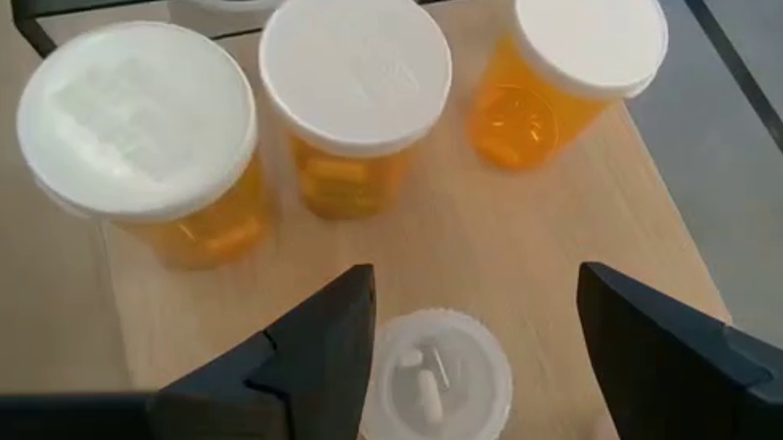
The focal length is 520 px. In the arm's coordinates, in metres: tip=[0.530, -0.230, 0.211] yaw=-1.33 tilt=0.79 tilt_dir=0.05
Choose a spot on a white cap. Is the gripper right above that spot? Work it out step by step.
White cap: pixel (136, 107)
Spot straight below the gripper: (432, 328)
Error right in the picture ≈ -0.074 m
Error up in the picture ≈ 0.031 m
Picture right, in the arm's axes = (cos(yaw), sin(yaw)) = (cos(-1.33), sin(-1.33)) = (0.238, -0.971)
Picture up, in the arm's axes = (-sin(yaw), cos(yaw)) = (0.971, 0.238)
Move = error right * picture right + error up * picture up = -0.074 * (0.238, -0.971) + 0.031 * (0.971, 0.238) = (0.012, 0.079) m
Goal = tip + move = (0.530, -0.230) + (0.012, 0.079) = (0.542, -0.151) m
Length of the move = sqrt(0.012^2 + 0.079^2) = 0.080 m
Lined up (within 0.02 m)? 0.080 >= 0.02, so no
